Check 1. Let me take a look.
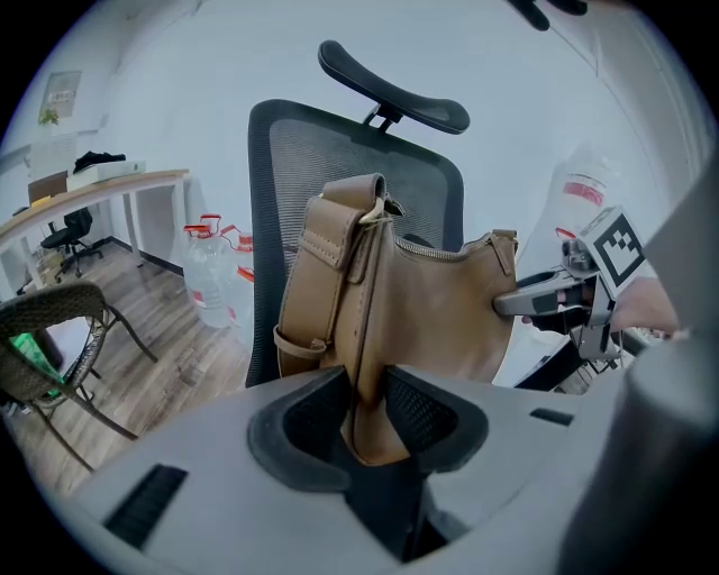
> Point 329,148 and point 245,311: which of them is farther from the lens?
Of the two, point 329,148 and point 245,311, the farther is point 245,311.
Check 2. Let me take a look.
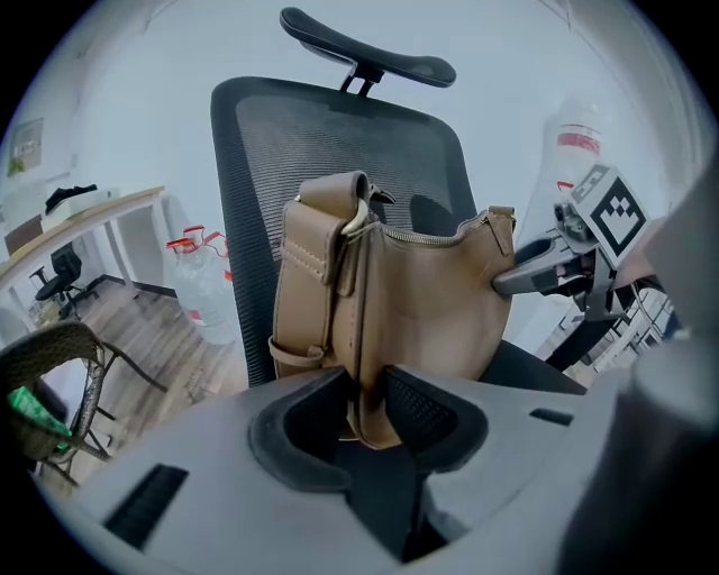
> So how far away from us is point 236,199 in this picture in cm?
The estimated depth of point 236,199 from the camera is 14.3 cm.
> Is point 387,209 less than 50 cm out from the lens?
Yes
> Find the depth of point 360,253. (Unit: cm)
Point 360,253 sits 10.2 cm from the camera.
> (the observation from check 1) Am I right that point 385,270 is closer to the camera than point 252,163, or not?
Yes
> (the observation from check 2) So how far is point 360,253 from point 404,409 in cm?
Point 404,409 lies at a distance from point 360,253 of about 10.1 cm.
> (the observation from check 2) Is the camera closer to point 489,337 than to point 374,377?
No
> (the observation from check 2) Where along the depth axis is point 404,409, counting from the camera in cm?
The depth at point 404,409 is 9.0 cm.
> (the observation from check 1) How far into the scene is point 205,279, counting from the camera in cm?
Point 205,279 appears at a camera distance of 55.3 cm.
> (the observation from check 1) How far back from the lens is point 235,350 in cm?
The estimated depth of point 235,350 from the camera is 64.2 cm.
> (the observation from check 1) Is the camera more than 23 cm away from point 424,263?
No
